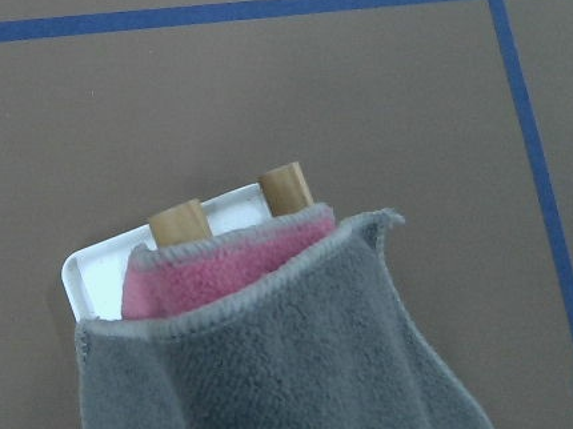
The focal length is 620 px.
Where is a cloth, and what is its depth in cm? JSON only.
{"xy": [313, 353], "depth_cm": 16.3}
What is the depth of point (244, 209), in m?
0.300
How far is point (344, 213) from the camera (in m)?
0.312
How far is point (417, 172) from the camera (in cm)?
32.5
